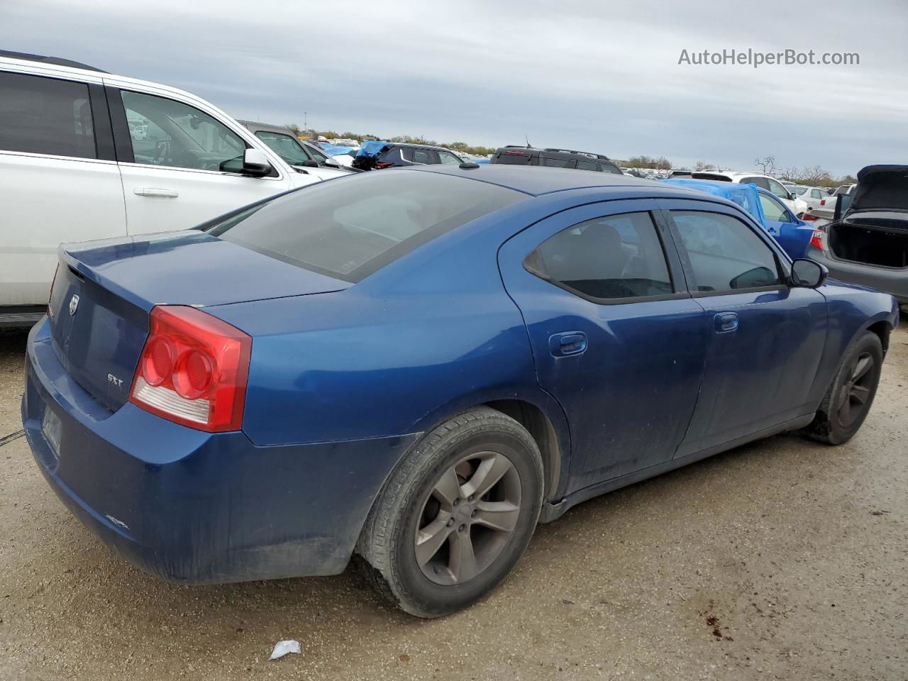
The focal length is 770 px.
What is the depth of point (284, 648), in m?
2.51
